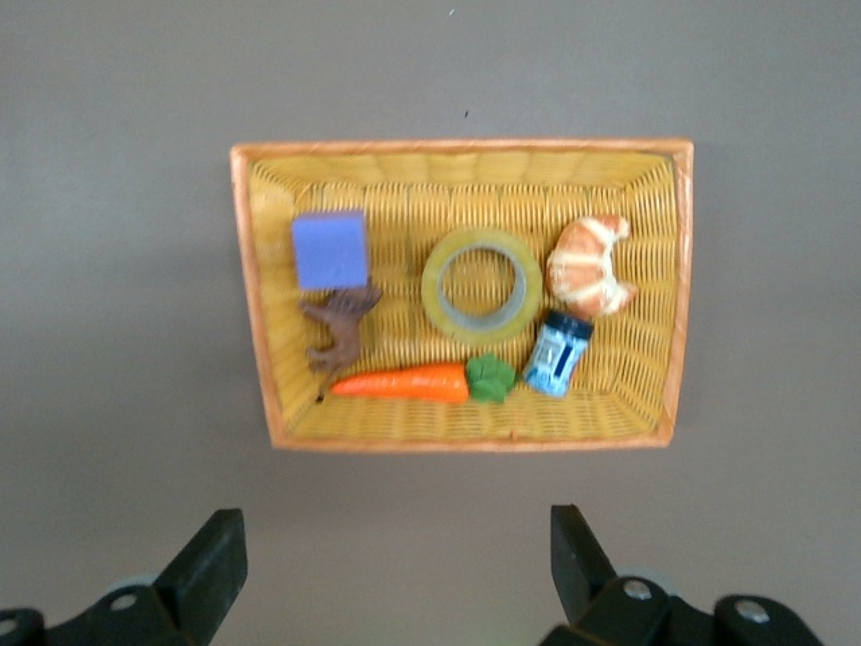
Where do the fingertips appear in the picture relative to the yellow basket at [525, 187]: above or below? Below
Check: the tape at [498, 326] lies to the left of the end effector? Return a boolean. False
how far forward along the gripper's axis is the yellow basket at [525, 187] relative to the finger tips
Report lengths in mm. Approximately 355 mm
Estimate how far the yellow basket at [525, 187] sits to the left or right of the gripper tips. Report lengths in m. Right 0.102 m
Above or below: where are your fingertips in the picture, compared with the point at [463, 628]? Above
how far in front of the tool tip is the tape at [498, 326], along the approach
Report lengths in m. Approximately 0.331 m
